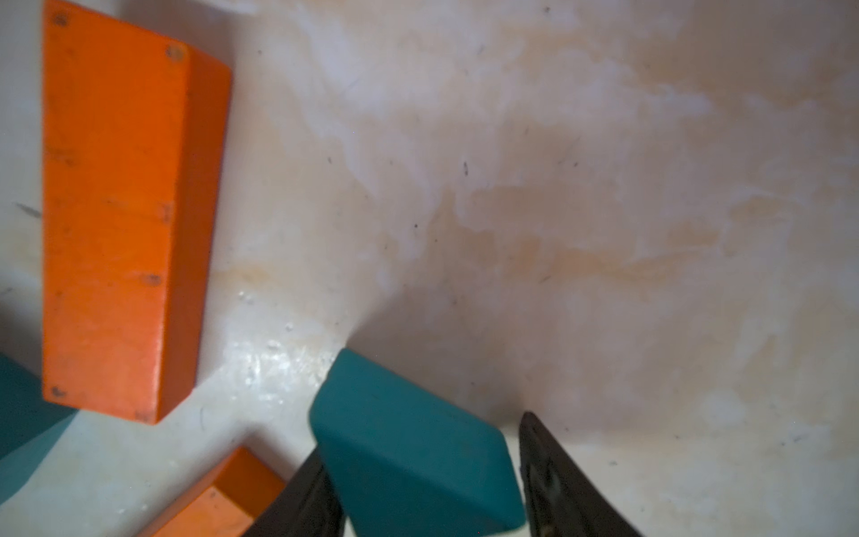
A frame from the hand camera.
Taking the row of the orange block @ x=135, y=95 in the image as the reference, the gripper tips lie below it.
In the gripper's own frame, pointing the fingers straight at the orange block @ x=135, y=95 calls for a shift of 6 centimetres left and 9 centimetres up.
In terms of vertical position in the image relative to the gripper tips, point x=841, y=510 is further down.
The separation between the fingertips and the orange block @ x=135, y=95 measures 11 centimetres.
